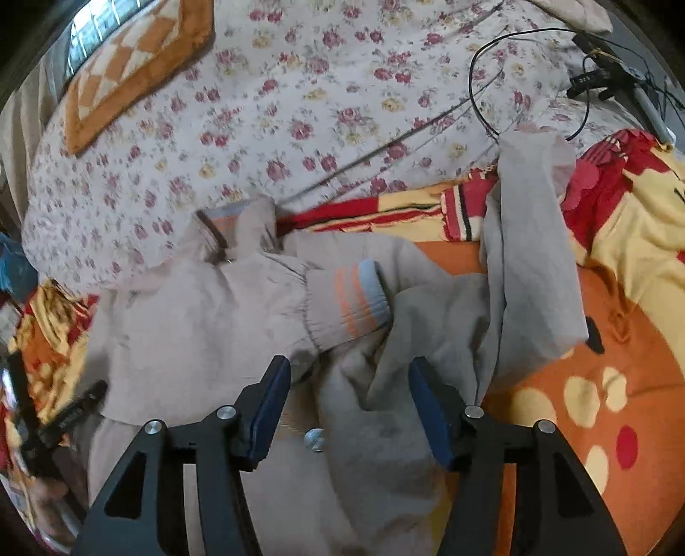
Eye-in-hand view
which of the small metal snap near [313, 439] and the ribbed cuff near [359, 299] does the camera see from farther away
ribbed cuff
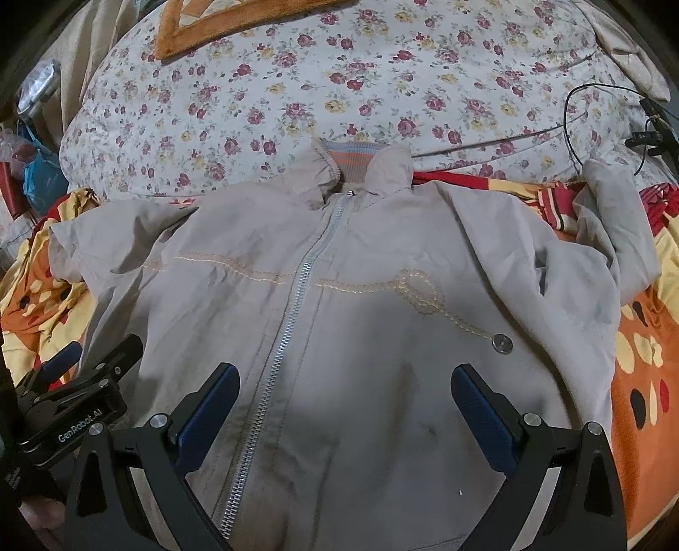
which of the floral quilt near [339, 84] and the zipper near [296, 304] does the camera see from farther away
floral quilt
